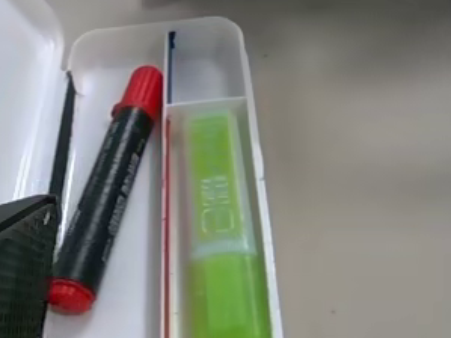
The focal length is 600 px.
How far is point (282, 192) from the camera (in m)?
0.240
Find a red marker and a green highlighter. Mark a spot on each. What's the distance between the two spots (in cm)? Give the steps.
Red marker: at (101, 193), depth ≈ 22.4 cm
Green highlighter: at (222, 236), depth ≈ 20.6 cm
Gap across the image ≈ 4.7 cm
Depth gap = 22.4 - 20.6 = 1.8 cm
Total distance = sqrt(gap across the image^2 + depth gap^2) = sqrt(4.7^2 + 1.8^2) = 5.0 cm
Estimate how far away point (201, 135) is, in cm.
23.8
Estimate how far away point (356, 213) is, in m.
0.230
